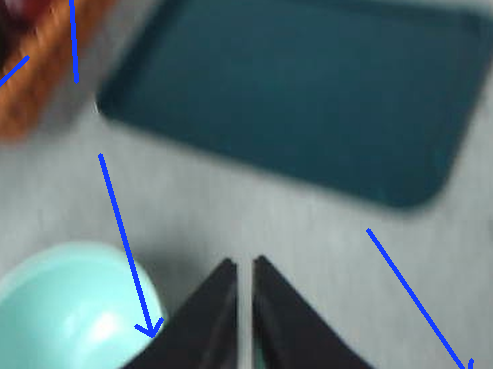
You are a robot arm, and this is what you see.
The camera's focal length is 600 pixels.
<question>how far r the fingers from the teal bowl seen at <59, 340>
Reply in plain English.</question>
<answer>294 mm in a straight line.</answer>
